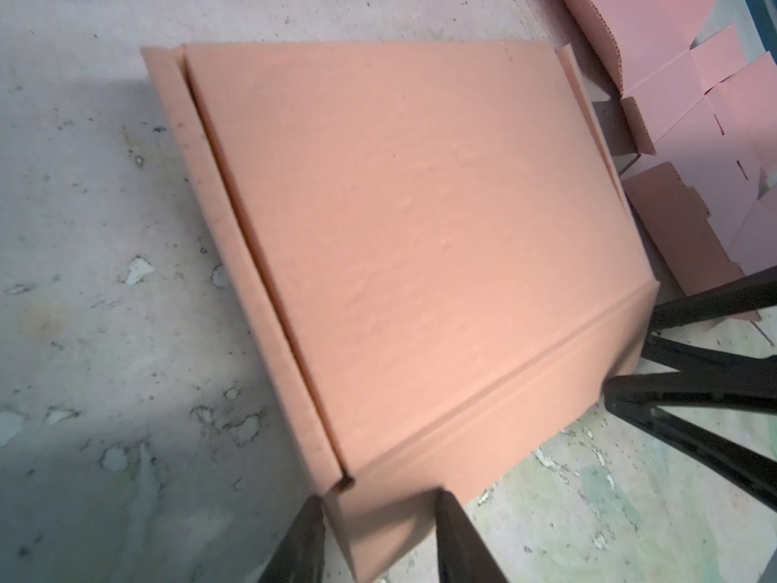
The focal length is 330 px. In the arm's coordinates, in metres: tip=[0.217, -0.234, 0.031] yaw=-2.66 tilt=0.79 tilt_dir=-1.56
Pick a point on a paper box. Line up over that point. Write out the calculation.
Paper box: pixel (404, 179)
Going straight down, the gripper lands at: (374, 508)
Error right in the image ≈ 0.002 m
Error up in the image ≈ 0.087 m
Image right, in the arm's axes = (cos(yaw), sin(yaw)) = (cos(-2.66), sin(-2.66)) = (-0.886, -0.463)
Image up, in the arm's axes = (-sin(yaw), cos(yaw)) = (0.463, -0.886)
Move = error right · image right + error up · image up = 0.002 · (-0.886, -0.463) + 0.087 · (0.463, -0.886) = (0.039, -0.078) m
Goal = tip + move = (0.217, -0.234) + (0.039, -0.078) = (0.256, -0.312) m
Length of the move = √(0.039² + (-0.078)²) = 0.087 m
Lined up before the move (within 0.02 m)? 0.087 ≥ 0.02, so no
